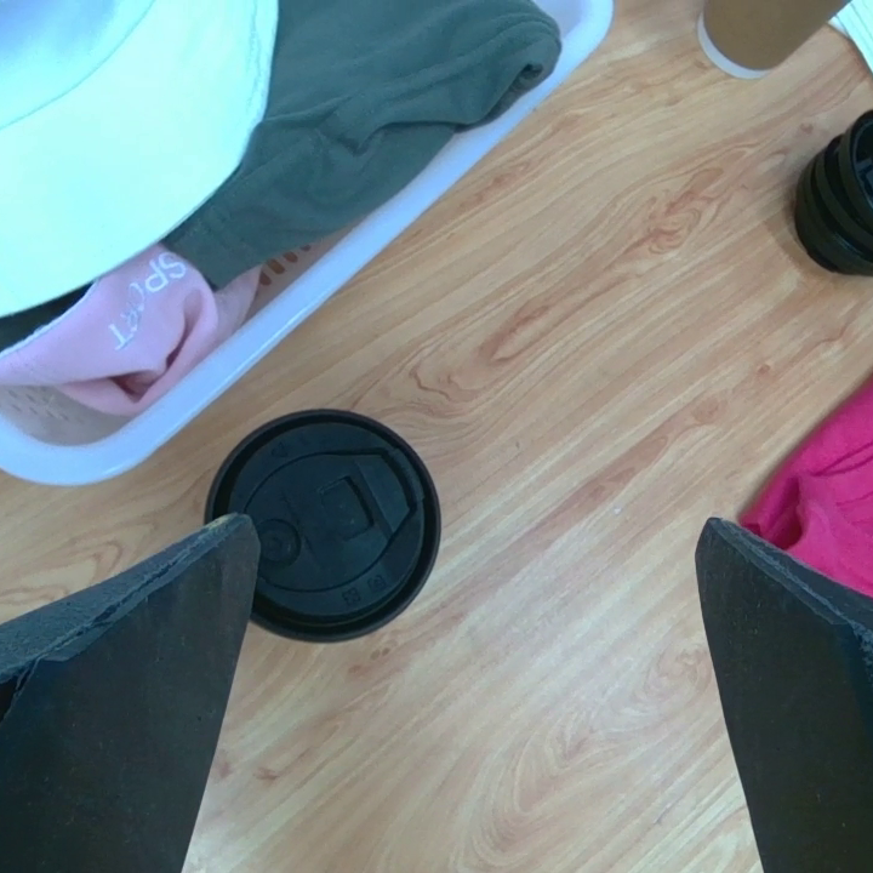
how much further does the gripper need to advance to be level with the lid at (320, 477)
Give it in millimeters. 96 millimeters more.
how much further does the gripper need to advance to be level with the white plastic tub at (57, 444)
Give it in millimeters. 92 millimeters more.
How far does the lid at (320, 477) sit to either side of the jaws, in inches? Roughly 2.3 inches to the left.
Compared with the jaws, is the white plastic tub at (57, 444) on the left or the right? Left, judging by the image.
